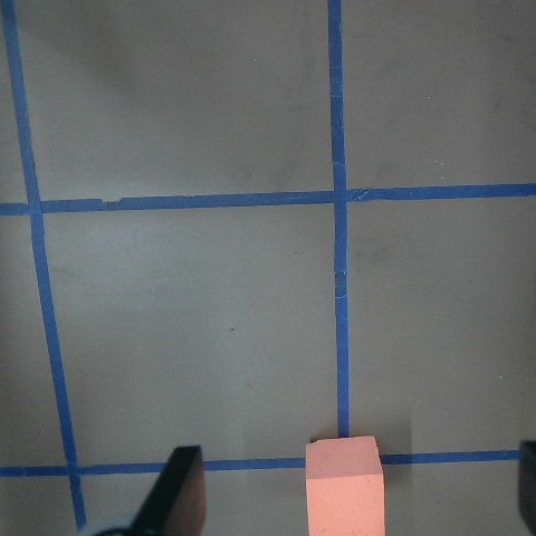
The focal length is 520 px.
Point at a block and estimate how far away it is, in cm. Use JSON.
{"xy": [345, 477], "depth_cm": 40.7}
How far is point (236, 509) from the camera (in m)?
0.481
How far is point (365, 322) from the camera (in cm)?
44.1
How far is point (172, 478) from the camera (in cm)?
12.6
